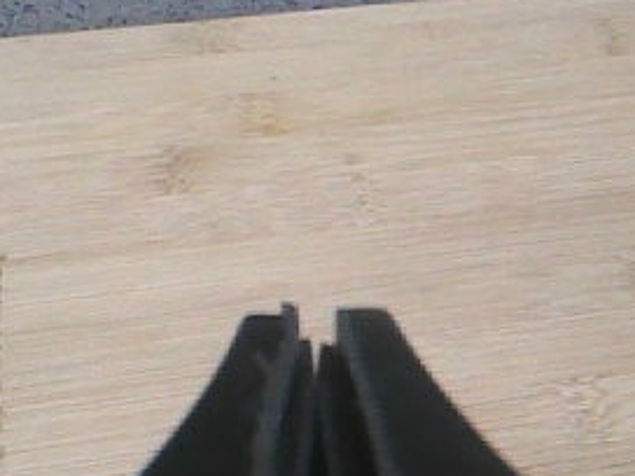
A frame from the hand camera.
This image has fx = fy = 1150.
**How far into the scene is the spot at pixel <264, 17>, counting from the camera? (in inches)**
15.2 in

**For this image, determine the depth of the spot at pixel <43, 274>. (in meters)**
0.322 m

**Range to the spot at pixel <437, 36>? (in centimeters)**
38.5 cm

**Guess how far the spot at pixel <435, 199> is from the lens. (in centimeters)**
34.5 cm

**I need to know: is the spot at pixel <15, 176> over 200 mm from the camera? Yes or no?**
Yes

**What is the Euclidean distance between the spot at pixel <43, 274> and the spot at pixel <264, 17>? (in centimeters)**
12.1 cm

